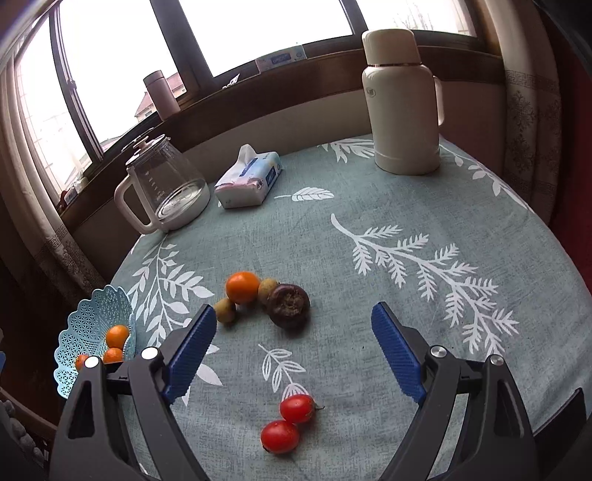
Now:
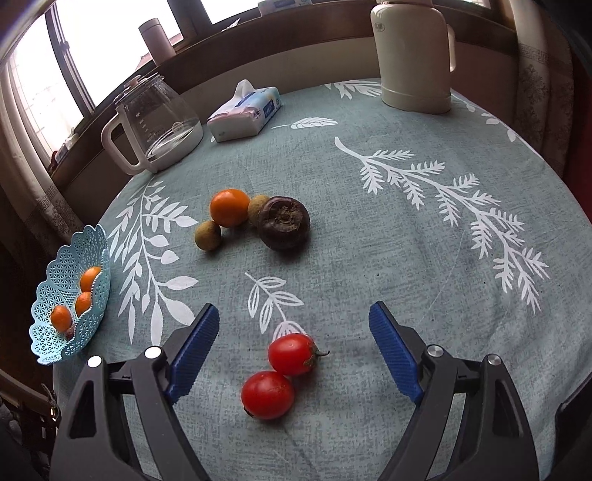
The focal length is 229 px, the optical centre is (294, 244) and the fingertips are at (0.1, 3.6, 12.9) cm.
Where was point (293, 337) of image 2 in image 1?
[297, 397]
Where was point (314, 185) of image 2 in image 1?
[313, 266]
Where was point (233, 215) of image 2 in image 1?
[246, 296]
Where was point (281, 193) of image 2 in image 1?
[285, 273]
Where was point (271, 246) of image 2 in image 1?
[278, 324]
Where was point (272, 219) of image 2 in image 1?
[279, 305]
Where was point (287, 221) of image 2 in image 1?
[291, 306]
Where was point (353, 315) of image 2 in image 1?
[343, 379]
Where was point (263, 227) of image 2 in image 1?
[272, 310]
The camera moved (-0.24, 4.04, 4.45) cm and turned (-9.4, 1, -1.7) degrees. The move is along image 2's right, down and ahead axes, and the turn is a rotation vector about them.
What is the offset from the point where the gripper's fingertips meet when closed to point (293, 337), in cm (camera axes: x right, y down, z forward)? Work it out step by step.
In image 1: (297, 397)
Lens distortion: too large to triangulate
Depth by eye: about 11.9 cm
Right of the camera: about 0.0 cm
Down from the camera: about 5.1 cm
Offset = (right, down, depth) - fingertips = (0.0, 5.1, 11.9) - (0.1, 3.6, 12.9) = (-0.1, 1.5, -1.0) cm
Between the fingers? maybe
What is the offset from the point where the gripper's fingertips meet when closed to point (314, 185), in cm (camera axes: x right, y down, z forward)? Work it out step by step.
In image 1: (313, 266)
Lens distortion: small
Without the rotation = (313, 266) rotated by (9.4, -1, 1.7) degrees = (309, 229)
Disparity in y = 229 - 185 = 44 px
Pixels from centre = 229 - 244 = -15 px
Depth = (focal length * move down - pixels from centre * move ahead) / disparity = (229 * 4.04 - (-15) * 4.45) / 44 = (925.16 - (-66.75)) / 44 = 991.91 / 44 = 22.5 cm
Right of the camera = (x - centre x) * depth / focal length = (314 - 294) * 22.5 / 229 = 2.0 cm
Down from the camera = (y - centre y) * depth / focal length = (185 - 244) * 22.5 / 229 = -5.8 cm
Offset = (right, down, depth) - fingertips = (2.0, -5.8, 22.5) - (0.1, 3.6, 12.9) = (1.9, -9.4, 9.6) cm
Between the fingers? no
